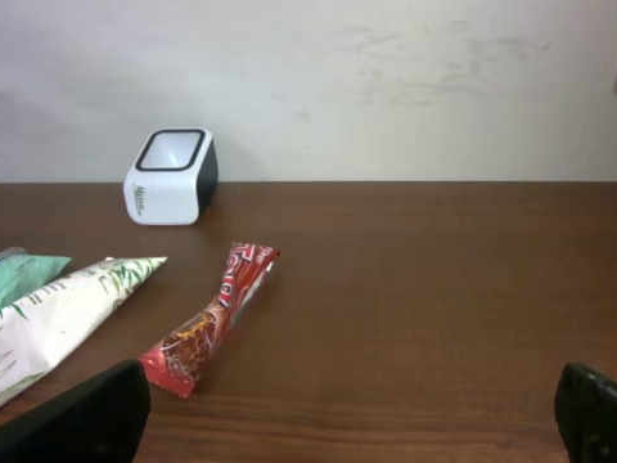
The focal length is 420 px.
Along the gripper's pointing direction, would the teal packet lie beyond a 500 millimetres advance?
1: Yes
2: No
2: No
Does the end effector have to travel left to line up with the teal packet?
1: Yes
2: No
1: Yes
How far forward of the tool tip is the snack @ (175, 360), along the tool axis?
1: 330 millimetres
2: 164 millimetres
2: 164 millimetres
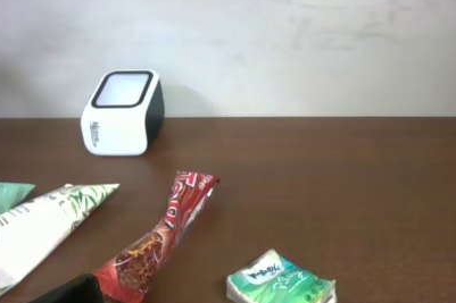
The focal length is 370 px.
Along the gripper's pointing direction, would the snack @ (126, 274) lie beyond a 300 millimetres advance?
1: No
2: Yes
1: No
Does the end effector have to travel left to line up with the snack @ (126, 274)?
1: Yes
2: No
1: Yes
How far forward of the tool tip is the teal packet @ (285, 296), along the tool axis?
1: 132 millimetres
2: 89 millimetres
1: 132 millimetres
